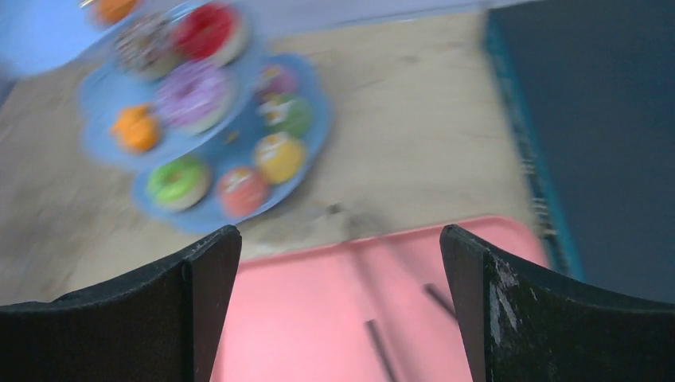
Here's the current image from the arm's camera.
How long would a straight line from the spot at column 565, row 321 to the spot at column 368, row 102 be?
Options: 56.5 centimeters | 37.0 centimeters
37.0 centimeters
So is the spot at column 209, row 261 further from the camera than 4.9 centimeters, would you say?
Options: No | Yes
Yes
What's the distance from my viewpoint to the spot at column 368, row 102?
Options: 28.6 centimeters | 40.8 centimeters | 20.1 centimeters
40.8 centimeters
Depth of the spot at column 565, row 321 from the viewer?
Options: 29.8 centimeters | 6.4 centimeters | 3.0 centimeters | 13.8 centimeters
6.4 centimeters
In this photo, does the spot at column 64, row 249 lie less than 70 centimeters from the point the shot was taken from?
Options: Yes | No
Yes
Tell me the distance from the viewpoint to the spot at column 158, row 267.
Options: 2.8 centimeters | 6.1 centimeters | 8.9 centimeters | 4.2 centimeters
8.9 centimeters
